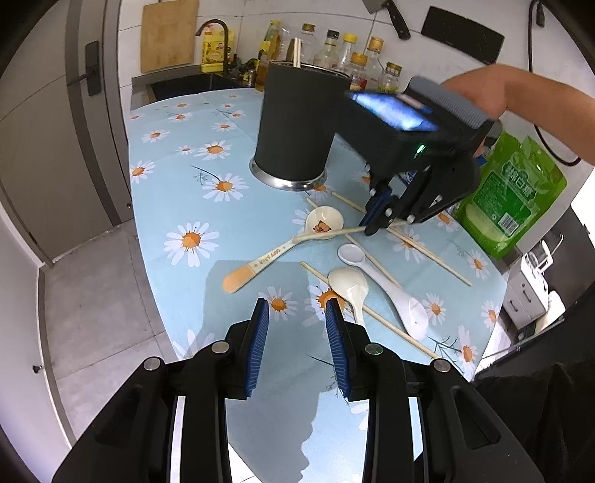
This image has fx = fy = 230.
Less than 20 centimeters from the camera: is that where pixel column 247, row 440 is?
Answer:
yes
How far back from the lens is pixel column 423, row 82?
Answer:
13.9 centimeters
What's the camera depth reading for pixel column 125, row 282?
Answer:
99.6 centimeters
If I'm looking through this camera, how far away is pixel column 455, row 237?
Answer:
33.1 centimeters
